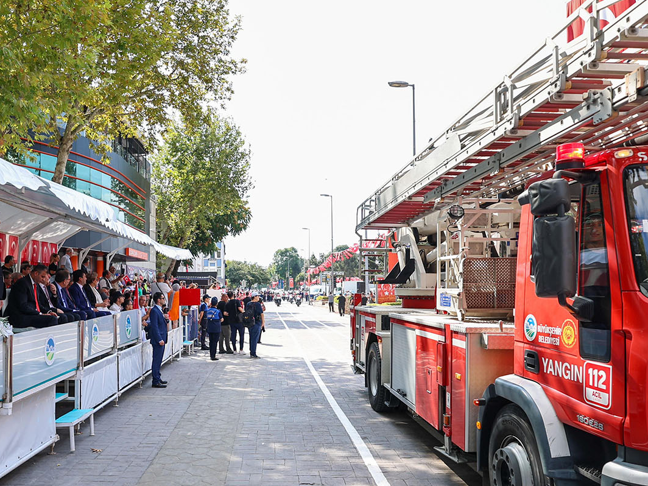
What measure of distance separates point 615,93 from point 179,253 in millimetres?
18145

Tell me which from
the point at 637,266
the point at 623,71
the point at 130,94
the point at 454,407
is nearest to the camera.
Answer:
the point at 637,266

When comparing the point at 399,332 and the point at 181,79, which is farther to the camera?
the point at 181,79

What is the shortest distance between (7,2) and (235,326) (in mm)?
12656

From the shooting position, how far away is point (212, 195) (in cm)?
3624

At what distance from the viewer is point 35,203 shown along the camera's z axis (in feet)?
32.5

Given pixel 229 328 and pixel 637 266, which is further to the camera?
pixel 229 328

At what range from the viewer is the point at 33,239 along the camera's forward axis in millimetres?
14397

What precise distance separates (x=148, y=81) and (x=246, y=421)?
11.8 m

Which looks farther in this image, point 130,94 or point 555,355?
point 130,94

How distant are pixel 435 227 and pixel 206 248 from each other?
36.2 m

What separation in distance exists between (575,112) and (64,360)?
21.1 ft

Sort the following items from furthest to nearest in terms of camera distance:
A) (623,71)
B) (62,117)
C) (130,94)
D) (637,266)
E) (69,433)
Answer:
(130,94) → (62,117) → (69,433) → (623,71) → (637,266)

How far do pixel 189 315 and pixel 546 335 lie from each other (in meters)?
18.8

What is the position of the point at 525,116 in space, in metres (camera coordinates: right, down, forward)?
(1.61, -1.00, 5.11)

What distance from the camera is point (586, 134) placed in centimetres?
475

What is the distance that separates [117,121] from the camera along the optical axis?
740 inches

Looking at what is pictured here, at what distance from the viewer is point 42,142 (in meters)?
14.0

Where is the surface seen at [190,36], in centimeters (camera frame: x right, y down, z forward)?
(-391, -609, 1931)

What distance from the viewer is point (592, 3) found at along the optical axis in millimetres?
4394

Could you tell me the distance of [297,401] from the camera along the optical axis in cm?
1126

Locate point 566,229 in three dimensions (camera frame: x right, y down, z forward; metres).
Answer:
(1.46, -0.08, 3.85)

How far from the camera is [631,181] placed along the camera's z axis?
3870 mm
